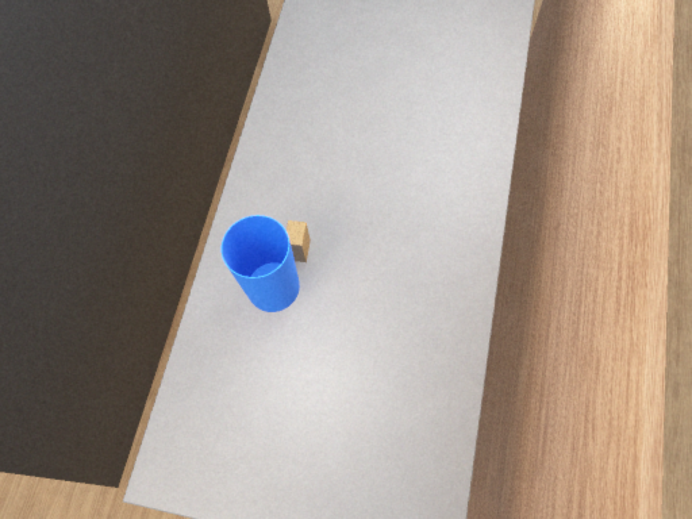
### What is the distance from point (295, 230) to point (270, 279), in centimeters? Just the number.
16

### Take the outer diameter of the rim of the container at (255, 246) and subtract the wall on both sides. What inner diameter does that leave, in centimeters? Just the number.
11

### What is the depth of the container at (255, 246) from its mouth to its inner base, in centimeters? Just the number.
19

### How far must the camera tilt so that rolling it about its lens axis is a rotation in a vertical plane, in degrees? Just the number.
67

